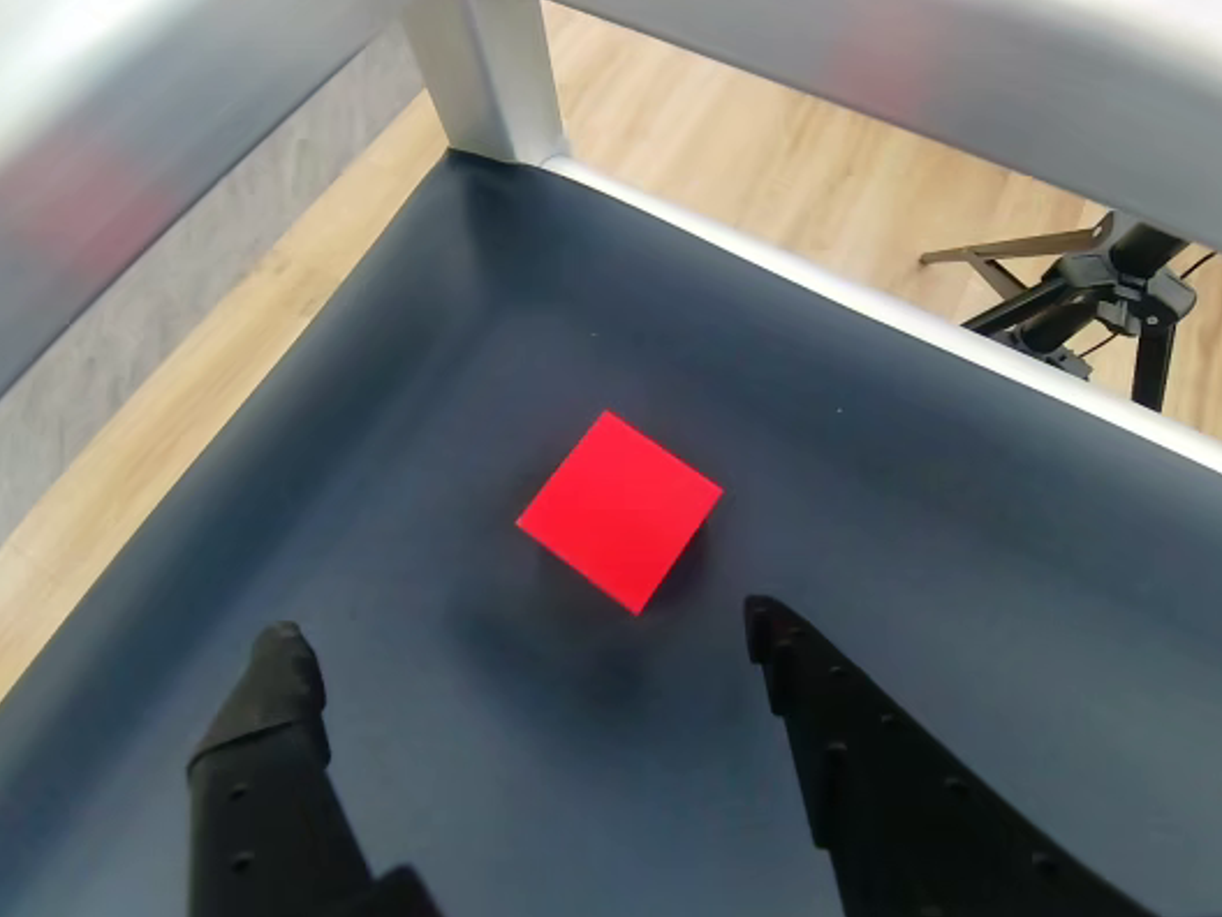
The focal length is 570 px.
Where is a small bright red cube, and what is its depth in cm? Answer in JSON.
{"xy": [623, 503], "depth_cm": 11.2}
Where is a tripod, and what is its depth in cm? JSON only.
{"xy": [1112, 279], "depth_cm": 40.8}
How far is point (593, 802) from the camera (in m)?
0.119
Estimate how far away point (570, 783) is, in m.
0.121
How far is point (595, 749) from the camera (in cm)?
12.3
